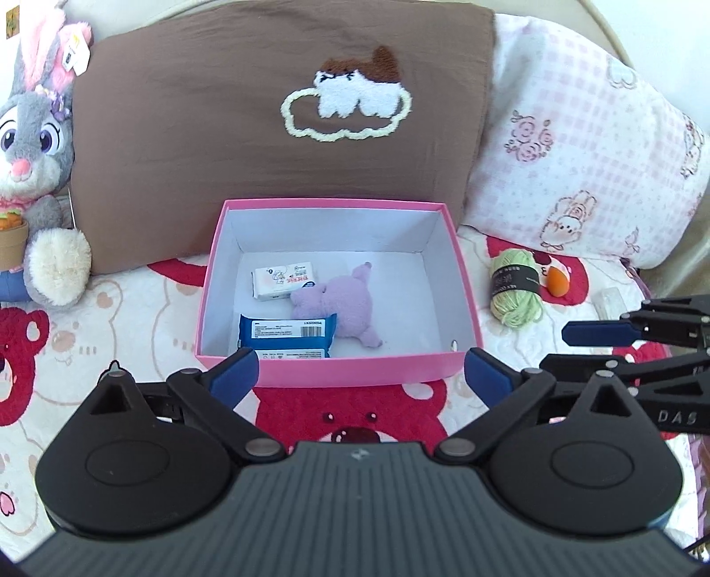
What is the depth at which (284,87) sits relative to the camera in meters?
0.34

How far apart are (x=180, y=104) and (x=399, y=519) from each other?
44.8 cm

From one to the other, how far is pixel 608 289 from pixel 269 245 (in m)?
0.59

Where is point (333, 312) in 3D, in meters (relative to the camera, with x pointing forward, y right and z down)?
(0.397, -0.029, 0.047)

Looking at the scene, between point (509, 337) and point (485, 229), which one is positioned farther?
point (485, 229)

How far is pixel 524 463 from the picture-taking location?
0.05m

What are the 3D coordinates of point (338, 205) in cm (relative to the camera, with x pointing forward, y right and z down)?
(40.5, -2.4, -8.5)

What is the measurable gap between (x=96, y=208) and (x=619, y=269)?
3.157 feet

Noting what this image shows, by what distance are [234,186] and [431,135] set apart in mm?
253

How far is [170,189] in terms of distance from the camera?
36.8 cm

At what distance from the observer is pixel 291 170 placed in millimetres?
387

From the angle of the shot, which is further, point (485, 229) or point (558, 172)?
point (485, 229)

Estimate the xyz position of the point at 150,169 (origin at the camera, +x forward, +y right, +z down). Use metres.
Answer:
(0.353, -0.269, -0.135)

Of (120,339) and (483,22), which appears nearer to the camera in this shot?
(483,22)

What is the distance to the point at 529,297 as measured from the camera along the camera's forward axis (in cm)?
41.0

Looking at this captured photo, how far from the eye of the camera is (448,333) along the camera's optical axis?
1.302 ft

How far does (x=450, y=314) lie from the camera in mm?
398

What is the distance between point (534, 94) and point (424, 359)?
0.38 meters

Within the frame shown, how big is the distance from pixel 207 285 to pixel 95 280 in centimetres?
27.1

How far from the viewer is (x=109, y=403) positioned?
0.07 meters

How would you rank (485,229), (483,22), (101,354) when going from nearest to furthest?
(483,22) → (101,354) → (485,229)

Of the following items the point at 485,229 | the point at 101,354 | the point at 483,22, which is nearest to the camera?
the point at 483,22

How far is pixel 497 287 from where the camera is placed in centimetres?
44.1
